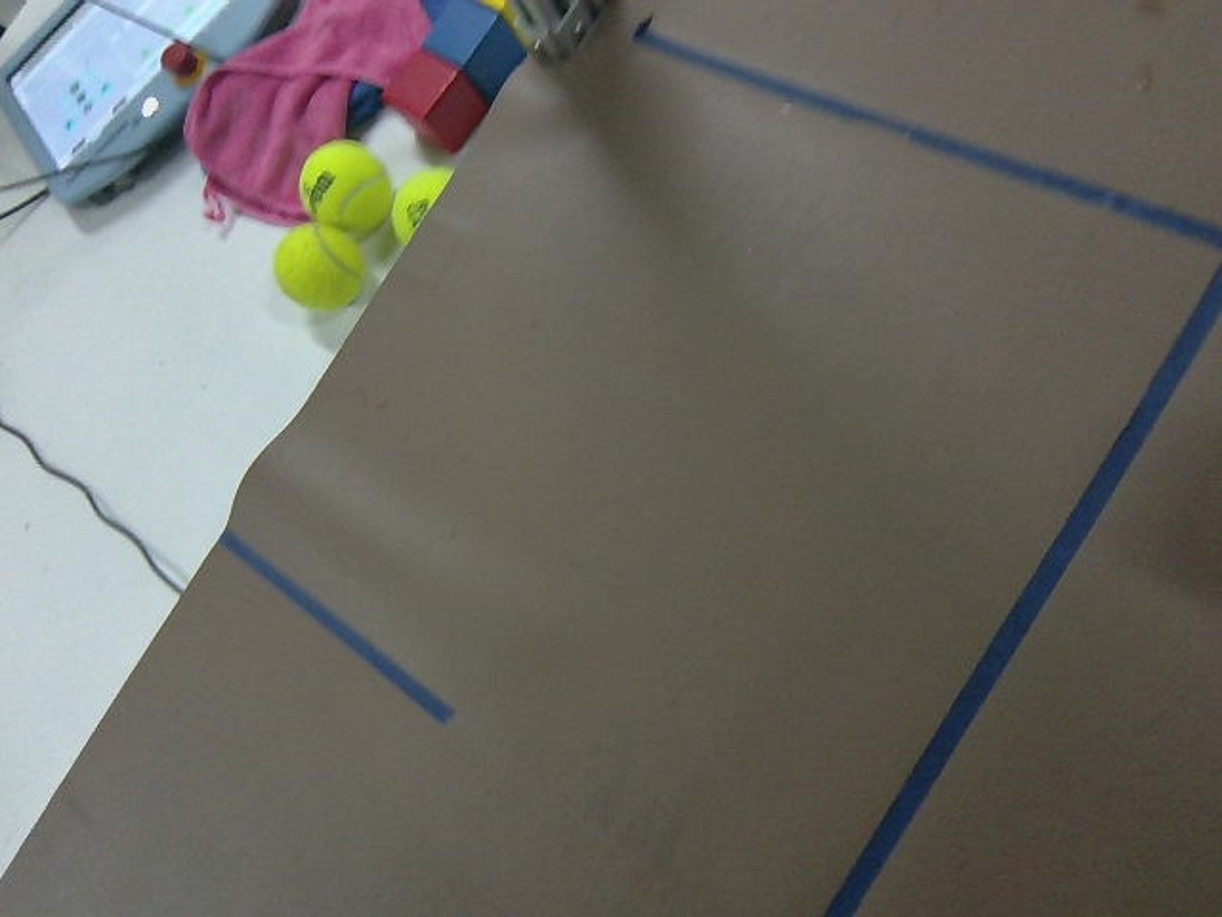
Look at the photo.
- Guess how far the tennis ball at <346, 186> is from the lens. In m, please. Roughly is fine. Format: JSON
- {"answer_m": 0.65}
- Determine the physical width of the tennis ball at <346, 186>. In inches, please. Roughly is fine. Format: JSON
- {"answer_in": 3}
